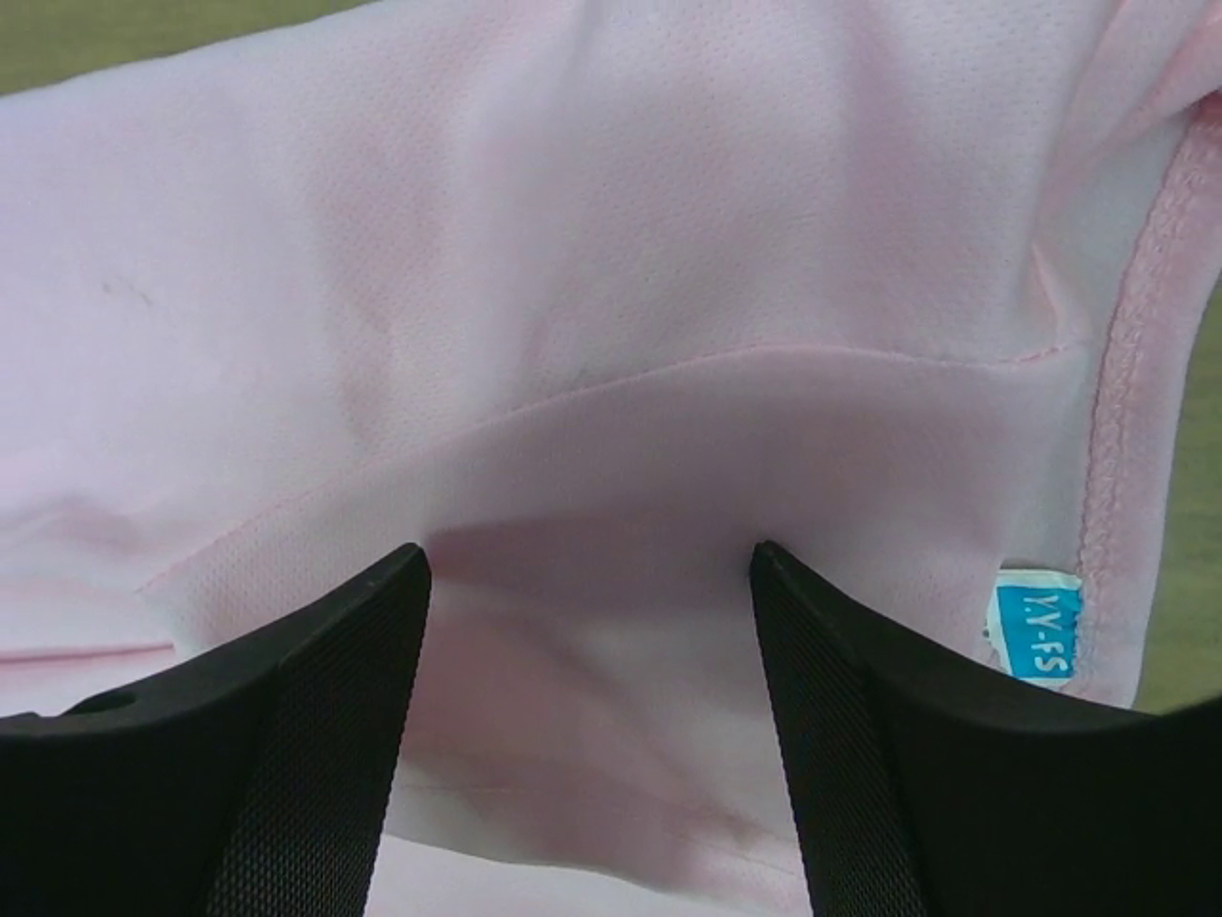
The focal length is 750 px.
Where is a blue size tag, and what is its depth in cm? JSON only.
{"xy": [1033, 631], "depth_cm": 14.3}
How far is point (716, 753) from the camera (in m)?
0.164
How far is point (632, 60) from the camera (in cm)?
12.4
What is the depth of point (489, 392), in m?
0.145
